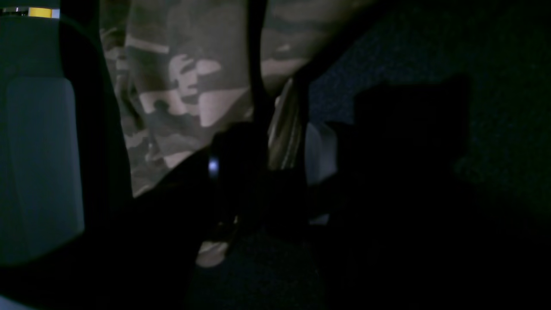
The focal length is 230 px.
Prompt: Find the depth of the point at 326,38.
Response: 8.8 cm

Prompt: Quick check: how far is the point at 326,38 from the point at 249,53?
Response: 3.4 cm

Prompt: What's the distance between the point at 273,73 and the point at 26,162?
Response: 59.5 cm

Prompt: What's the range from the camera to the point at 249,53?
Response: 10.2 cm

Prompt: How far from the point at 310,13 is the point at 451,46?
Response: 5.1 cm

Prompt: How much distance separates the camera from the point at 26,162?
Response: 44.3 cm

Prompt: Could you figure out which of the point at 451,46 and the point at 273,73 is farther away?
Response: the point at 273,73

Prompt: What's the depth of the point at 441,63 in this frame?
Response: 8.4 cm

